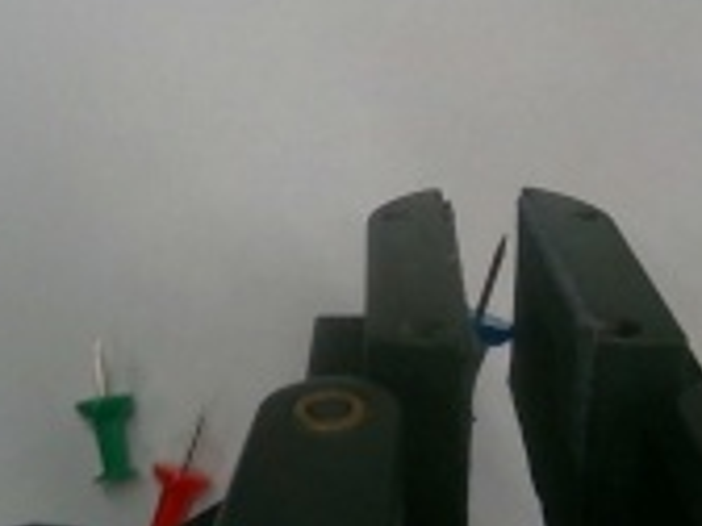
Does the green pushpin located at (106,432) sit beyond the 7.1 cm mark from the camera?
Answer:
yes
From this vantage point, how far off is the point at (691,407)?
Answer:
approximately 7.0 cm
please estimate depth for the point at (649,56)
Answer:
approximately 15.2 cm
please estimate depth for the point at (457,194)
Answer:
approximately 15.1 cm
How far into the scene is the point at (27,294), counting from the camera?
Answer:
approximately 15.7 cm
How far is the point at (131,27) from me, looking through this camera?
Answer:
approximately 16.9 cm
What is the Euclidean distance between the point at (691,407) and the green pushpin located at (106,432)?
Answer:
approximately 10.0 cm
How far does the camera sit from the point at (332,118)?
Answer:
approximately 15.7 cm
